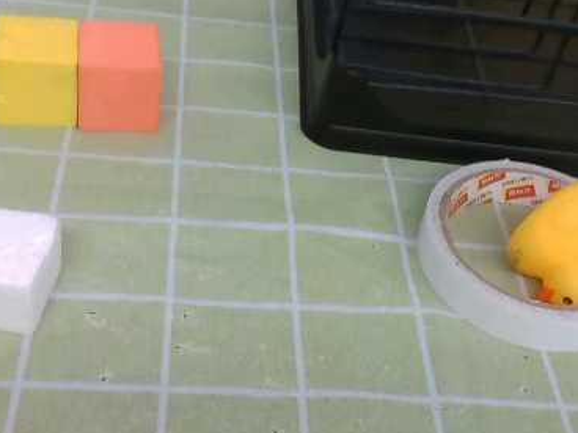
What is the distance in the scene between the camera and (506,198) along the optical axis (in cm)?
44.9

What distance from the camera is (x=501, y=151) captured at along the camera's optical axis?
0.46 metres

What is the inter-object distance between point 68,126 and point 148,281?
0.11 metres

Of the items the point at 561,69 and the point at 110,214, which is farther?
the point at 561,69

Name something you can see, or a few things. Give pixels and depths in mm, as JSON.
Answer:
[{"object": "rack", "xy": [465, 104], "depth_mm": 453}]

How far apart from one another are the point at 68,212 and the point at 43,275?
0.06 metres

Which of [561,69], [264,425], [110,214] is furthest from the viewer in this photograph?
[561,69]

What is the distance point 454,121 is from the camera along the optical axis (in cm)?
45.3

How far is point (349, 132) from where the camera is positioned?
0.46 meters

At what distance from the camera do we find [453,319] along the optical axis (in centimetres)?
38.8

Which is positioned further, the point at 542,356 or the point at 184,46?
the point at 184,46

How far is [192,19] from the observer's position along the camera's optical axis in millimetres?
539

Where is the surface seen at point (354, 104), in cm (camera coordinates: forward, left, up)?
(45.0, -3.1, 5.4)

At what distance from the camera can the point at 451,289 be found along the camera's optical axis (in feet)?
1.28

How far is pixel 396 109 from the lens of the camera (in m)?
0.45

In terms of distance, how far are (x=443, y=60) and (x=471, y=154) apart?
0.06m

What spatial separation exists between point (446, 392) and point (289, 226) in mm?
103

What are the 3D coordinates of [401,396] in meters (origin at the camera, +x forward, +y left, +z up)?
(0.356, -0.042, -0.067)
